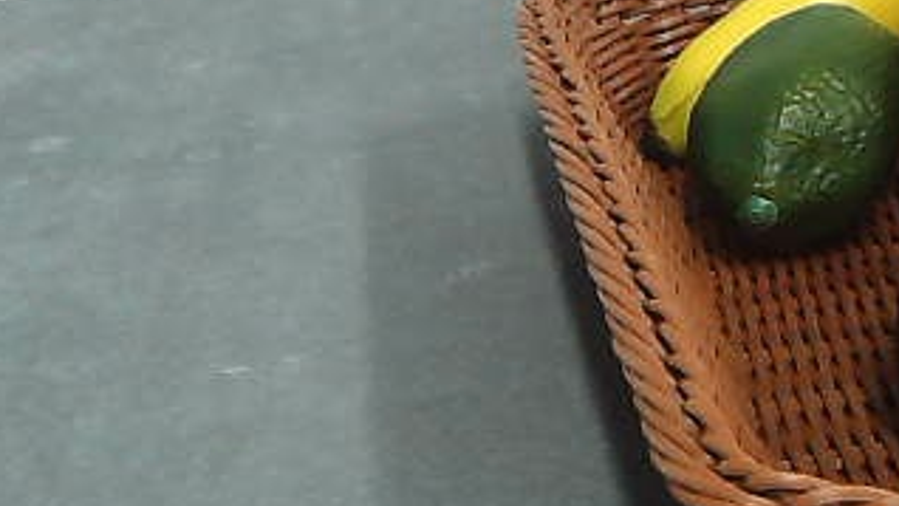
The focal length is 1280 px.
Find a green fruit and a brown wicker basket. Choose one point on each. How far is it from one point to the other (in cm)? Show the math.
Green fruit: at (801, 120), depth ≈ 33.4 cm
Brown wicker basket: at (756, 360), depth ≈ 32.7 cm
Difference across the image ≈ 6.4 cm
Depth difference = 33.4 - 32.7 = 0.7 cm
Straight-line distance = sqrt(difference across the image^2 + depth difference^2) = sqrt(6.4^2 + 0.7^2) = 6.4 cm
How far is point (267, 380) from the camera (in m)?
0.369
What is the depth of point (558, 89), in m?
0.356
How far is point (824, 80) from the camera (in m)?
0.338
